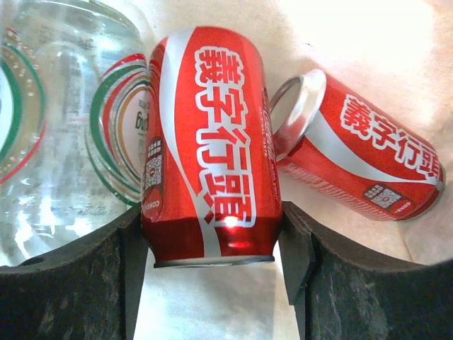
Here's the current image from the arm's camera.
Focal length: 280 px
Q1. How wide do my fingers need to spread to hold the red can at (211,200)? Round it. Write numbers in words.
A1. two inches

